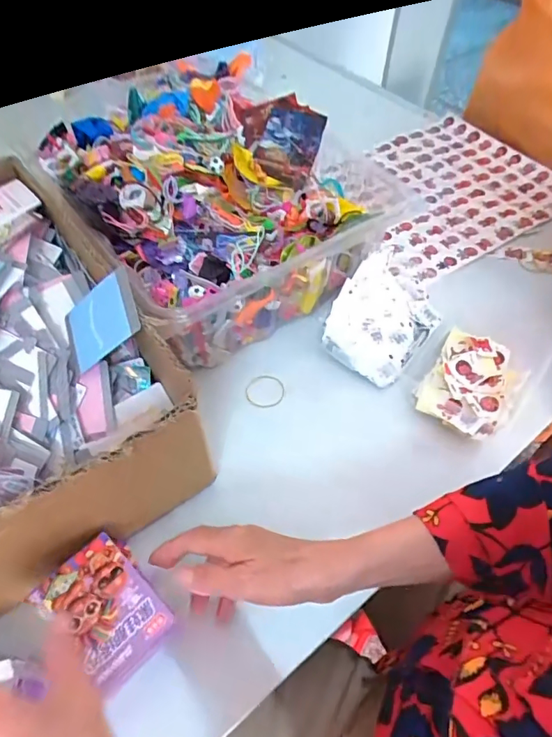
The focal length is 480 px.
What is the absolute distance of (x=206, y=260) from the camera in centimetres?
57.2

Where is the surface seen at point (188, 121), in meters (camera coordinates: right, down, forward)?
(-0.113, -0.318, 0.620)

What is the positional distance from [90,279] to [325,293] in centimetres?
28.5

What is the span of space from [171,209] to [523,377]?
0.448 meters

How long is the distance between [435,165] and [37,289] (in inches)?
28.14

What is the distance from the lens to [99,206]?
53.0cm

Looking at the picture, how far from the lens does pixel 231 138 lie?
0.620m

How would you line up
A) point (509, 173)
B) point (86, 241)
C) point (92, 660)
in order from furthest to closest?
point (509, 173)
point (86, 241)
point (92, 660)

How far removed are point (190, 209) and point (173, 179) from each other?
0.038 meters

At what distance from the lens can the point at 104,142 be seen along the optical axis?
23.35 inches

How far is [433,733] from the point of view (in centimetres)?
33.3

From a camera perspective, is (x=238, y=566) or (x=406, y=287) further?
(x=406, y=287)

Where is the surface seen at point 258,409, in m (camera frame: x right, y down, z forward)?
(-0.020, 0.045, 0.531)

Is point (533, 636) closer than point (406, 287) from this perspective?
Yes

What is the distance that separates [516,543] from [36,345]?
0.410 m

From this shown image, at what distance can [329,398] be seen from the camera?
0.547 metres

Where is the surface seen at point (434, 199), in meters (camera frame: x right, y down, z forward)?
(0.260, -0.277, 0.788)

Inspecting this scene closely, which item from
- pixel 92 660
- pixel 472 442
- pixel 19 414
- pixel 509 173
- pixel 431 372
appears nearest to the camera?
pixel 92 660

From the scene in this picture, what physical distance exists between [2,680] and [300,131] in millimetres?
617

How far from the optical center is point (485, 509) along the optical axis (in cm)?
35.0

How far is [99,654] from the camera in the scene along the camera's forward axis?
0.327m

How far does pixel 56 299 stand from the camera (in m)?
0.454

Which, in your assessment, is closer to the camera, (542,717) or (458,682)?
(542,717)
